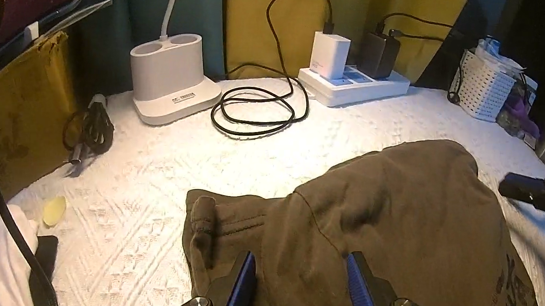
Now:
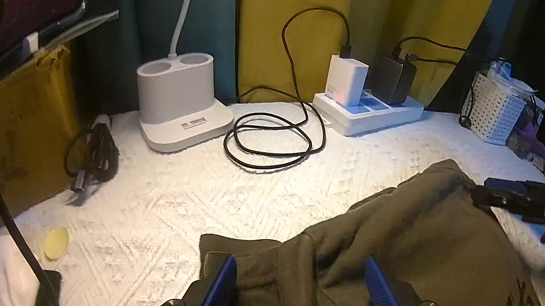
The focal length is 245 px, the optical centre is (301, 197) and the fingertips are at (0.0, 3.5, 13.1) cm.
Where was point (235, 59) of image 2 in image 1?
[223, 39]
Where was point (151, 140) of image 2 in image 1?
[144, 114]
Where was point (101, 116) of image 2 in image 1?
[97, 96]
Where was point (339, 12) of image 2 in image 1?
out of view
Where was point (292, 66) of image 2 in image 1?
[278, 44]
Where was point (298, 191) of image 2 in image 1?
[279, 155]
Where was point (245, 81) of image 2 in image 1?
[233, 59]
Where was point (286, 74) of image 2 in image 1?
[272, 51]
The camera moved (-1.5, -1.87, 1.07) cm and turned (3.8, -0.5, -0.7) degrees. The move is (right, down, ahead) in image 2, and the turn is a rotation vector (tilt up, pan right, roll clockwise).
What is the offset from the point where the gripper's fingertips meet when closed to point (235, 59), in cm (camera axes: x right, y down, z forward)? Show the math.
In image 1: (223, 39)
Lens distortion: too large to triangulate
Depth ≈ 26.6 cm
Right of the camera ≈ -8.3 cm
Down from the camera ≈ -17.5 cm
Offset = (right, down, depth) - fingertips = (-8.3, -17.5, 26.6) - (0.0, 3.5, 13.1) = (-8.3, -21.0, 13.5) cm
Would the fingertips close on that exact spot? no
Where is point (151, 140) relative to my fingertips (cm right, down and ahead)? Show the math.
In image 1: (144, 114)
Lens distortion: too large to triangulate
Depth ≈ 20.8 cm
Right of the camera ≈ -15.1 cm
Down from the camera ≈ -5.8 cm
Offset = (right, down, depth) - fingertips = (-15.1, -5.8, 20.8) - (0.0, 3.5, 13.1) = (-15.1, -9.3, 7.7) cm
Would the fingertips close on that exact spot? no
